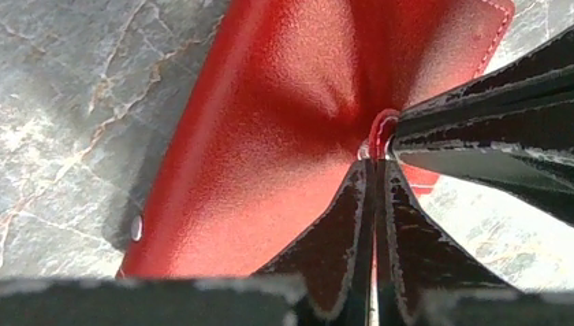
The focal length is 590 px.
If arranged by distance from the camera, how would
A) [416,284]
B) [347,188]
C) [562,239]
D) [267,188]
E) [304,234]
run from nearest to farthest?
[416,284] → [304,234] → [347,188] → [267,188] → [562,239]

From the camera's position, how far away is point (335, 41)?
0.446 feet

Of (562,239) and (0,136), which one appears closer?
(0,136)

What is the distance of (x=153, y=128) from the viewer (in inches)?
5.89

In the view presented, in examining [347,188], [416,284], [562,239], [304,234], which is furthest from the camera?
[562,239]

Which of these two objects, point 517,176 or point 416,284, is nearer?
point 416,284

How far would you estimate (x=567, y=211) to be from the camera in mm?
134

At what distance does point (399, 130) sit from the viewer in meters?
0.145

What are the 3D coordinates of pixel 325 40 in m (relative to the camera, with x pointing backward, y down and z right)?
(-0.135, -0.028, 0.009)

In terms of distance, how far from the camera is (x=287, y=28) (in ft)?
0.430

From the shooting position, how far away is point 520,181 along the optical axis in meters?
0.134

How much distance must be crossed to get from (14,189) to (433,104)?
0.097 meters

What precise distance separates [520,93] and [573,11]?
9.3 cm

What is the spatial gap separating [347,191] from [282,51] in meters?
0.036

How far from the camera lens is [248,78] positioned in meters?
0.135

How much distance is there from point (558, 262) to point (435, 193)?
0.103 meters

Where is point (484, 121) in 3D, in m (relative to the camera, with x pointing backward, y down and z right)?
(-0.119, -0.009, 0.041)

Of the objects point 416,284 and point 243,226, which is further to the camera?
point 243,226

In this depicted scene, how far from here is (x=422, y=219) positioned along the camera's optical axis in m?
0.103

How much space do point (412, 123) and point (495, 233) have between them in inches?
4.40

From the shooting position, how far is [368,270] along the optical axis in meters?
0.087

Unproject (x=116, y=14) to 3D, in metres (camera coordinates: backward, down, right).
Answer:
(-0.131, -0.032, -0.036)

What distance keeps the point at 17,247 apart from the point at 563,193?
130mm
